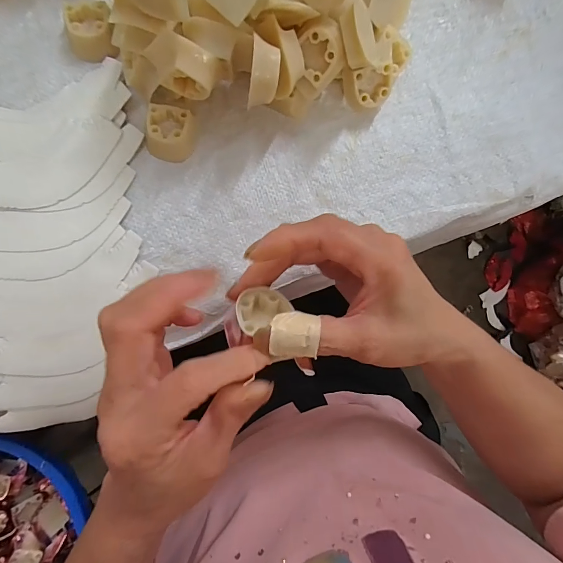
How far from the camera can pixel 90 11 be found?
248 mm

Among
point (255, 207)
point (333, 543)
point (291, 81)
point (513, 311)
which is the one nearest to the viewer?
point (333, 543)

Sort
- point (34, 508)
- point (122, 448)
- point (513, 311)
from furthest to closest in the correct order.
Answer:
point (513, 311) > point (34, 508) > point (122, 448)

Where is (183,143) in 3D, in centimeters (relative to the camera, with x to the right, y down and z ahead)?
(-7.5, -10.6, 25.6)

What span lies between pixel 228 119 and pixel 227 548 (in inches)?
12.02

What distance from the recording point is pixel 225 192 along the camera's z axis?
268 mm

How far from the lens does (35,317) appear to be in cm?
23.9

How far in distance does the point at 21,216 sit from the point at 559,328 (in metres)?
1.253

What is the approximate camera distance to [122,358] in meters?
0.148

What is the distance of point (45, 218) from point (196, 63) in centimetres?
15.3

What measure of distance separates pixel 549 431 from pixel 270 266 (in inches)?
7.84

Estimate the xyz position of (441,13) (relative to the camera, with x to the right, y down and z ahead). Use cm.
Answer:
(14.5, -24.2, 30.3)

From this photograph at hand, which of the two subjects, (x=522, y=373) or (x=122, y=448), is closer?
(x=122, y=448)

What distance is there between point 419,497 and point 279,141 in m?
0.273

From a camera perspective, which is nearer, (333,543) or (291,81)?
(333,543)

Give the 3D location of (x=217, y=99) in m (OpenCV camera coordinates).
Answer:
(-0.053, -0.149, 0.274)

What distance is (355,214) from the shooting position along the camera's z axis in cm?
28.3

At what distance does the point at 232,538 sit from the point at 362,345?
16.0 centimetres

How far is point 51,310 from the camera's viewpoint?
0.241 meters

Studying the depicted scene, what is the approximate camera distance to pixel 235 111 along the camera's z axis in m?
0.274

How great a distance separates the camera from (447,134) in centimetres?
29.6

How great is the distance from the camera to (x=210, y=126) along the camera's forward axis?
0.266 metres

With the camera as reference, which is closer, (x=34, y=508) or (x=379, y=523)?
(x=379, y=523)
